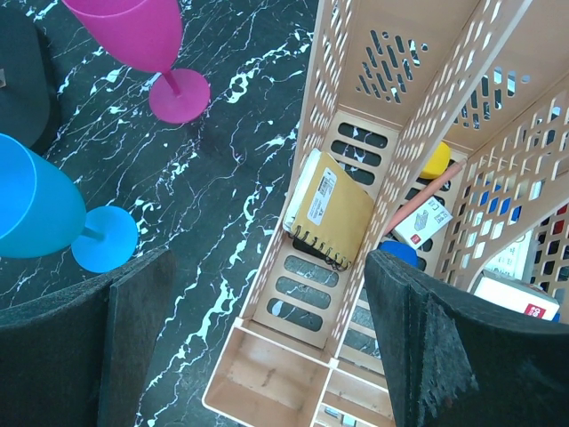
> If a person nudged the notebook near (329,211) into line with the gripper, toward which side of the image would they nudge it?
Left
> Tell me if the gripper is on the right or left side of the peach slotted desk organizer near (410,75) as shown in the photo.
Left
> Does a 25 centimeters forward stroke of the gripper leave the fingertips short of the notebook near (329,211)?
No
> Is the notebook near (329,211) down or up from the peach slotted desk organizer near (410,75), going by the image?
Down
